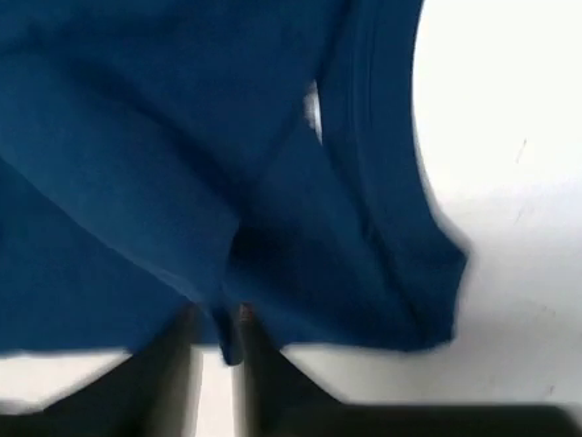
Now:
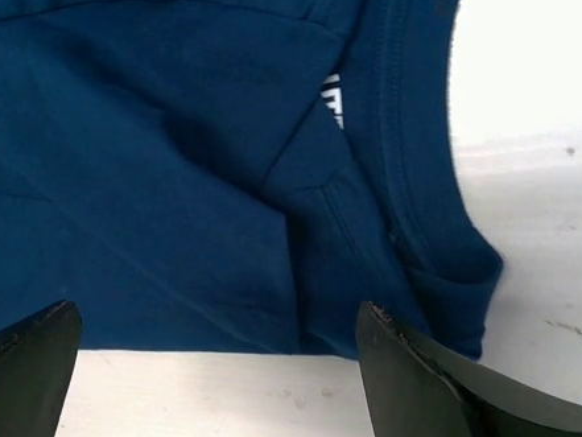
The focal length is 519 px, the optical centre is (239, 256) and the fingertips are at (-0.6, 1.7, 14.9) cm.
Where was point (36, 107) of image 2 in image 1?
[49, 125]
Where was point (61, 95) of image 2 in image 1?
[72, 113]
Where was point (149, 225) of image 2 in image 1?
[150, 226]
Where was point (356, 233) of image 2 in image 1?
[339, 230]
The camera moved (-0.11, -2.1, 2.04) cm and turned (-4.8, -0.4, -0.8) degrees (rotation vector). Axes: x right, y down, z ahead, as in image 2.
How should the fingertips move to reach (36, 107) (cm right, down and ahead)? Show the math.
In image 1: (49, 125)
Lens distortion: small
Without the rotation = (49, 125) rotated by (4.8, 0.4, 0.8) degrees = (51, 75)
Shift in y = 75 − 107 = -32 px
Pixels from centre = 75 − 256 = -181 px
Depth = (focal length × move down − pixels from centre × move ahead) ÷ shift = (519 × (-2.1) − (-181) × 2.04) ÷ (-32) = (-1089.9 − (-369.24)) ÷ (-32) = -720.66 ÷ (-32) = 22.5 cm
Right of the camera = (x − centre x) × depth ÷ focal length = (36 − 239) × 22.5 ÷ 519 = -8.8 cm
Down from the camera = (y − centre y) × depth ÷ focal length = (107 − 256) × 22.5 ÷ 519 = -6.5 cm
From the fingertips = (right, down, depth) − fingertips = (-8.8, -6.5, 22.5) − (-0.6, 1.7, 14.9) = (-8.2, -8.2, 7.6) cm
Is that point where the fingertips would close? no
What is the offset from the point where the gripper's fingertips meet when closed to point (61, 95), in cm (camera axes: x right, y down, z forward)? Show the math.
In image 1: (72, 113)
Lens distortion: small
Without the rotation = (72, 113) rotated by (4.8, 0.4, 0.8) degrees = (74, 63)
Shift in y = 63 − 95 = -32 px
Pixels from centre = 63 − 256 = -193 px
Depth = (focal length × move down − pixels from centre × move ahead) ÷ shift = (519 × (-2.1) − (-193) × 2.04) ÷ (-32) = (-1089.9 − (-393.72)) ÷ (-32) = -696.18 ÷ (-32) = 21.8 cm
Right of the camera = (x − centre x) × depth ÷ focal length = (61 − 239) × 21.8 ÷ 519 = -7.5 cm
Down from the camera = (y − centre y) × depth ÷ focal length = (95 − 256) × 21.8 ÷ 519 = -6.8 cm
From the fingertips = (right, down, depth) − fingertips = (-7.5, -6.8, 21.8) − (-0.6, 1.7, 14.9) = (-6.9, -8.5, 6.9) cm
Is that point where the fingertips would close? no
